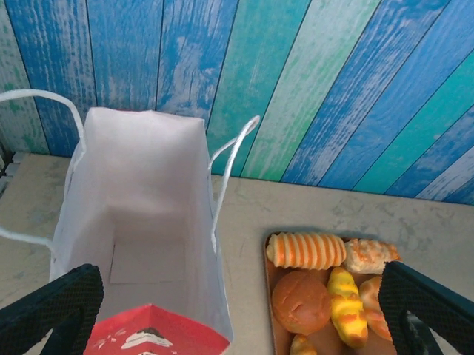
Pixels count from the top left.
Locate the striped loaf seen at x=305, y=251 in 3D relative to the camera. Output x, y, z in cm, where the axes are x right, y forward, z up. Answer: (11.5, 49.4, -12.5)
